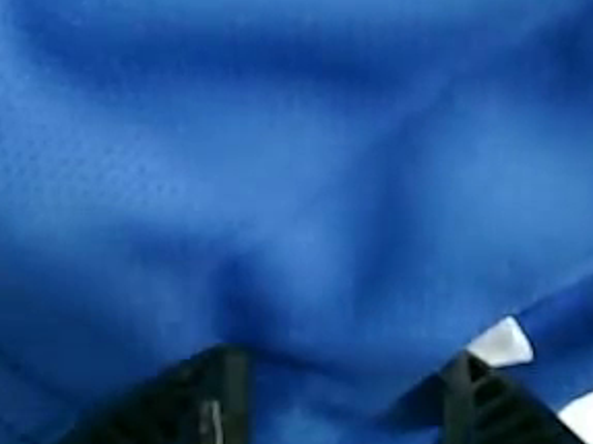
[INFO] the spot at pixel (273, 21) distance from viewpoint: 113mm
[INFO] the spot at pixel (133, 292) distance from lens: 119mm
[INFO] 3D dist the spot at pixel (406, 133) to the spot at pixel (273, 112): 17mm
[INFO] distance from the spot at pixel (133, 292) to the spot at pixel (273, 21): 38mm
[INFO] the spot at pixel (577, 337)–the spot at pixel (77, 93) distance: 79mm
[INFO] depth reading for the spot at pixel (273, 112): 118mm
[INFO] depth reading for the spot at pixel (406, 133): 121mm
